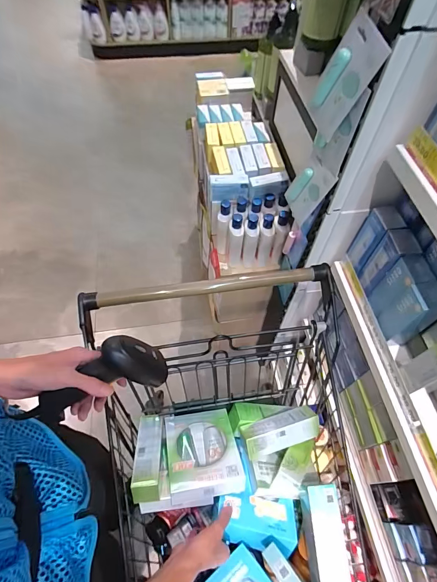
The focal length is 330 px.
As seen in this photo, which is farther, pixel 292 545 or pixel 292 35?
pixel 292 35

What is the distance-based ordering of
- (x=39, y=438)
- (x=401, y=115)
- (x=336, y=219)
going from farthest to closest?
(x=336, y=219)
(x=401, y=115)
(x=39, y=438)

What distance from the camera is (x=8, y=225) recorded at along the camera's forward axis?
1.901 m

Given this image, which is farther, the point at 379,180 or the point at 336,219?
the point at 336,219

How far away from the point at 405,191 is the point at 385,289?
18.7 centimetres

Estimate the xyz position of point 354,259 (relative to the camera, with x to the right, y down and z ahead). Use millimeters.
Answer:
(294, -68, 710)

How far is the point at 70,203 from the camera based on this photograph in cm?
209.0

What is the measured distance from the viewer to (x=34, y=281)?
5.628ft

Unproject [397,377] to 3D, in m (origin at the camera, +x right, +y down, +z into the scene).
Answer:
(0.330, 0.160, 0.598)

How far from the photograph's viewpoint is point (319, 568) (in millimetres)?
538

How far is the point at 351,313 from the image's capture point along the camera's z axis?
76.4 centimetres

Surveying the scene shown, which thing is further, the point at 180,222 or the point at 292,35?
the point at 180,222

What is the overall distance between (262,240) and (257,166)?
0.200 metres

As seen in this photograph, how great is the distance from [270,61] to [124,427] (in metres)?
1.053

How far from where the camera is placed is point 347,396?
0.836m

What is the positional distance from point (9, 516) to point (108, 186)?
6.817 feet

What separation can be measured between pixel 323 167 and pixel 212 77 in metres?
0.833

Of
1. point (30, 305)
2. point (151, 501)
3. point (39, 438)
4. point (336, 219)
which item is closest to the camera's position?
point (39, 438)

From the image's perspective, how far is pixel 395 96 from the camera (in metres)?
0.495

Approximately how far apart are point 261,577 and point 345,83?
760 mm

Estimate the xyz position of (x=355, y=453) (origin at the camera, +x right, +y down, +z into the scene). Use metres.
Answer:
(0.340, 0.404, 0.803)

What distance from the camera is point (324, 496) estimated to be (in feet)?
1.888

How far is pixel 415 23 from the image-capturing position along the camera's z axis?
1.327ft
